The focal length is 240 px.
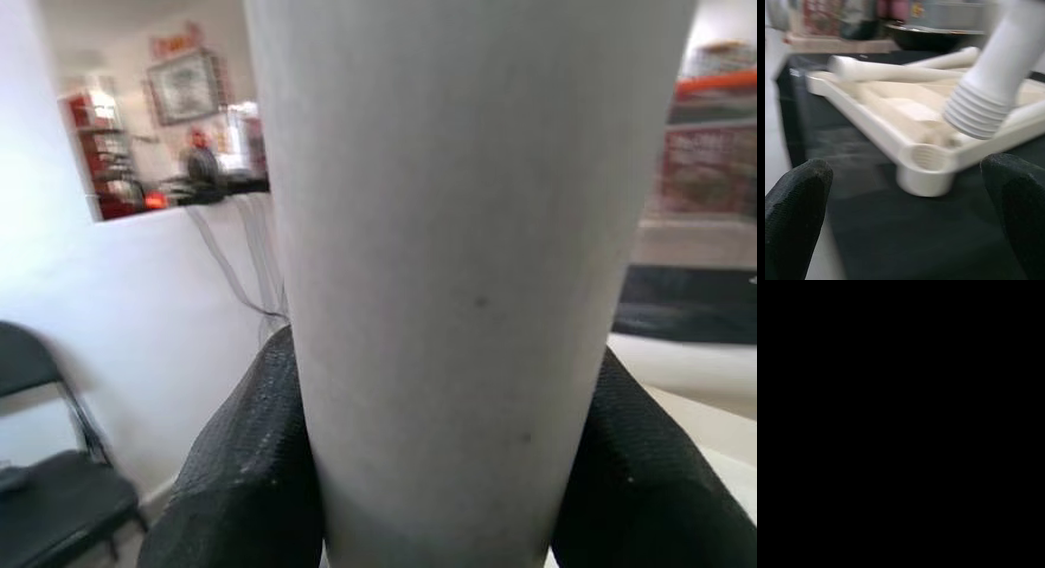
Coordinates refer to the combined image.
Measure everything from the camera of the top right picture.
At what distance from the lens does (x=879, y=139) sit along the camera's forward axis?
0.318 metres

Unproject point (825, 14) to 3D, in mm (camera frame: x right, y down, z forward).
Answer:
(-373, -597, 1102)

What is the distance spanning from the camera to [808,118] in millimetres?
391

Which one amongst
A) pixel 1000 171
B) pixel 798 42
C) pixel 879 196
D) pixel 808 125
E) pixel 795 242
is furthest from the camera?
pixel 798 42

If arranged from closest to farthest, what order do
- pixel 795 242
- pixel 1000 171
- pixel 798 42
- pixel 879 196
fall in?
pixel 795 242, pixel 1000 171, pixel 879 196, pixel 798 42

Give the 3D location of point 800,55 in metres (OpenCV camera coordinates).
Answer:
(-0.358, -0.289, 0.794)

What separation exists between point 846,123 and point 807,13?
970 millimetres

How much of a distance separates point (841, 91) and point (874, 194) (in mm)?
238

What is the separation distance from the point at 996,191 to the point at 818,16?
125.4 cm

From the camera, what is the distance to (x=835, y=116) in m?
0.394

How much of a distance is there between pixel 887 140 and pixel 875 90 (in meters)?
0.156

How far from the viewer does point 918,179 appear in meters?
0.237

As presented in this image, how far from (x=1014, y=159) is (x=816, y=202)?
0.235ft

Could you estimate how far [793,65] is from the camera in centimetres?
68.9

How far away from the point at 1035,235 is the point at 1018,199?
0.037ft

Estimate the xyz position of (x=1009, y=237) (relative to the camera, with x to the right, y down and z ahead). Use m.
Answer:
(0.036, 0.033, 0.083)

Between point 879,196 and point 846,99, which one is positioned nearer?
point 879,196

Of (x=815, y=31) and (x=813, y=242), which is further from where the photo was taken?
(x=815, y=31)

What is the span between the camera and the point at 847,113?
0.394 m

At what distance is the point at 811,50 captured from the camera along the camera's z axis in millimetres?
1127

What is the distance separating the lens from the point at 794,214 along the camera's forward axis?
6.5 centimetres

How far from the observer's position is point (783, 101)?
0.860 m

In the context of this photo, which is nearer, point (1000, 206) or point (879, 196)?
point (1000, 206)
